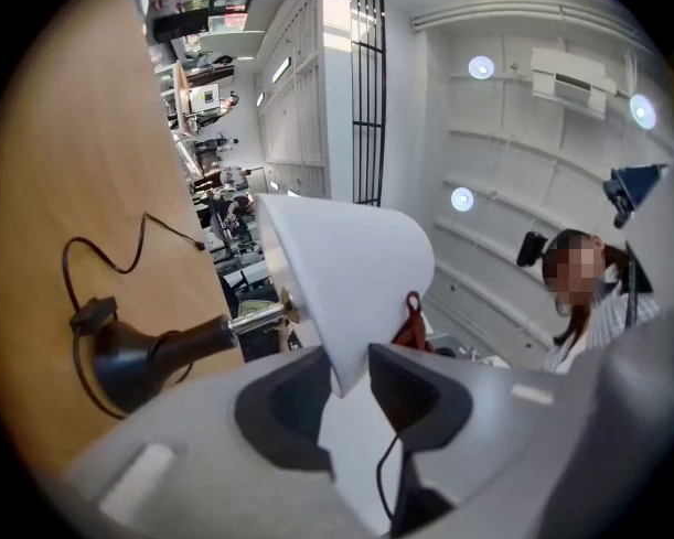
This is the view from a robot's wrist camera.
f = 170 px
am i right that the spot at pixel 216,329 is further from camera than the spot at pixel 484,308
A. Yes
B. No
B.
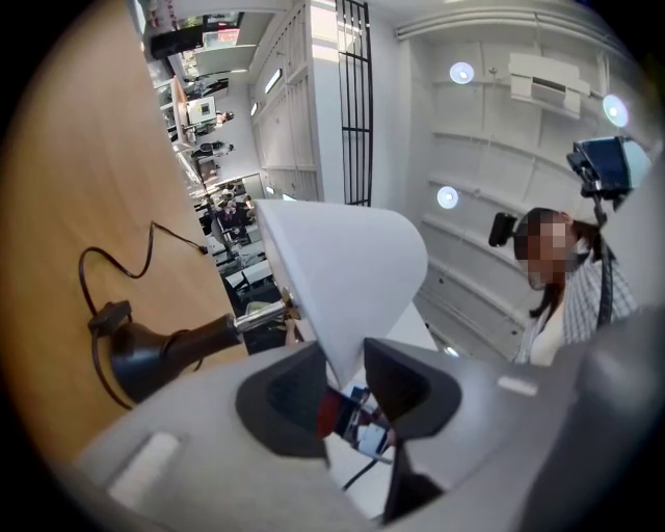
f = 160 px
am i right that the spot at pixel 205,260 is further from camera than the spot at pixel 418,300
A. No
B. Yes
A.
